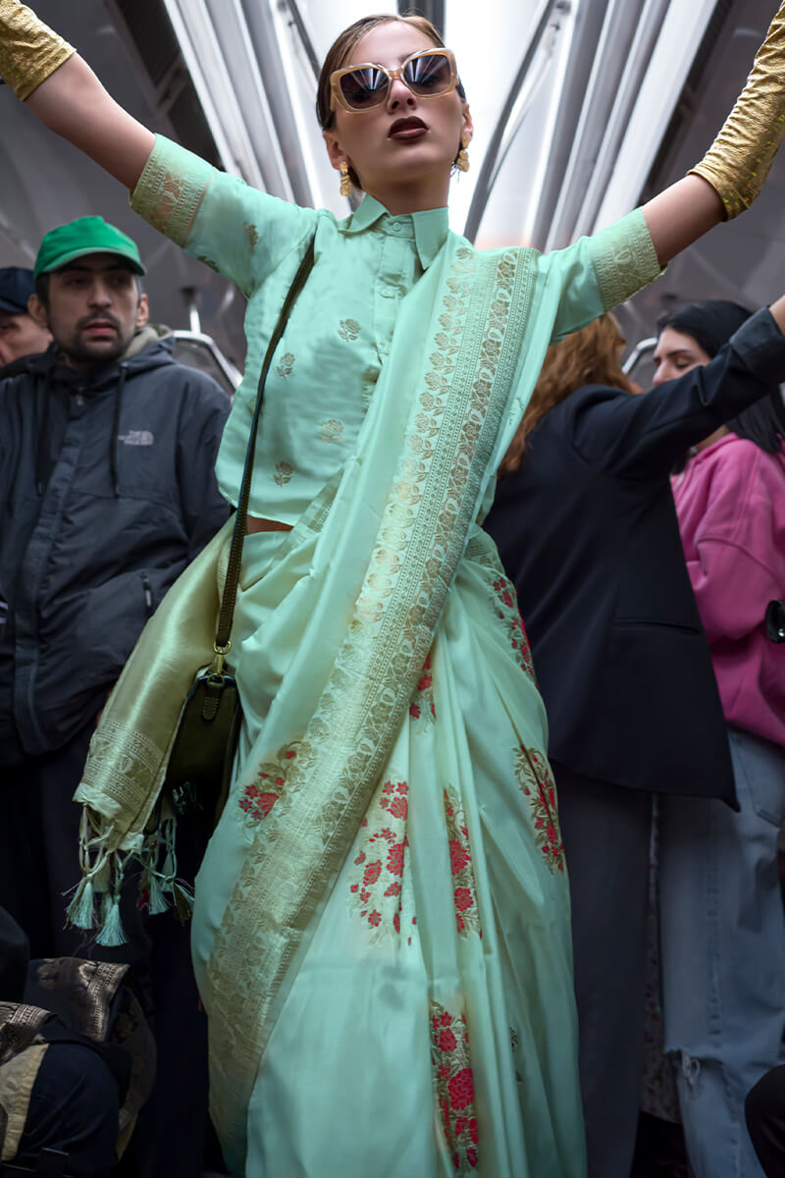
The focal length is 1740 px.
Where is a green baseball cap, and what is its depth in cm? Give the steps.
Location: (84, 243)
Opposite edges: (39, 248), (134, 241)
Apparent size = sqrt((134 - 39)^2 + (248 - 241)^2) = 95 px
Real size ≈ 17.9 cm
Distance from the camera = focal length * real size / apparent size = 1740 * 17.9 / 95 = 327.9 cm
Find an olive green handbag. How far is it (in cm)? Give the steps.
Location: (216, 683)
Opposite edges: (187, 811), (310, 245)
Apparent size = sqrt((310 - 187)^2 + (811 - 245)^2) = 579 px
Real size ≈ 70.4 cm
Distance from the camera = focal length * real size / apparent size = 1740 * 70.4 / 579 = 211.6 cm
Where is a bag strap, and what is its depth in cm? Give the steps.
Location: (248, 471)
Opposite edges: (217, 672), (312, 238)
Apparent size = sqrt((312 - 217)^2 + (672 - 238)^2) = 444 px
Real size ≈ 54.7 cm
Distance from the camera = focal length * real size / apparent size = 1740 * 54.7 / 444 = 214.4 cm
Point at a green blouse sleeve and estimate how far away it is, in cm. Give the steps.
Location: (218, 216)
Opposite edges: (142, 173), (287, 253)
Apparent size = sqrt((287 - 142)^2 + (253 - 173)^2) = 166 px
Real size ≈ 20.3 cm
Distance from the camera = focal length * real size / apparent size = 1740 * 20.3 / 166 = 212.8 cm
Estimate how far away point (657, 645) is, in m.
2.637
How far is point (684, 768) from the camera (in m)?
2.589
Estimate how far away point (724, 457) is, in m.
2.968
